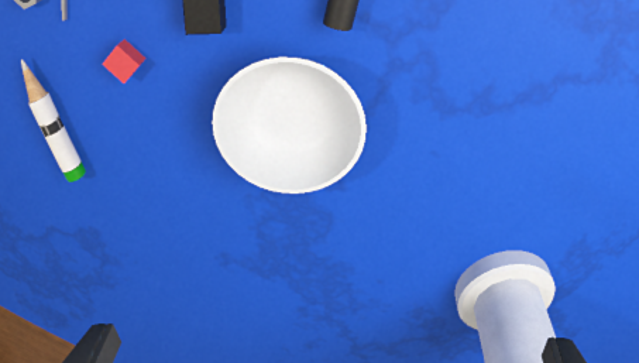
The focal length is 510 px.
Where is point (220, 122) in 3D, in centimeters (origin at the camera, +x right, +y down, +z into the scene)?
(-6.4, -3.8, 32.3)

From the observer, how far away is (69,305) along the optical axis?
19.04 inches

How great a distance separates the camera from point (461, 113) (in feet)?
1.113

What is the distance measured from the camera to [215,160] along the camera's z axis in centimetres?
37.2

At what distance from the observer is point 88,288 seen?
46.5 centimetres

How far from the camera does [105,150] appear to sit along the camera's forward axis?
37.2 centimetres

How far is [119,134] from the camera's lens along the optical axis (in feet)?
1.193

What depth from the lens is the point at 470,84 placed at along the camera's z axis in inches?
12.84

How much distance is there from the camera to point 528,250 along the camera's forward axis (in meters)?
0.407

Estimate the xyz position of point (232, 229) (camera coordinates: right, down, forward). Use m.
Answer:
(-0.071, 0.039, 0.409)
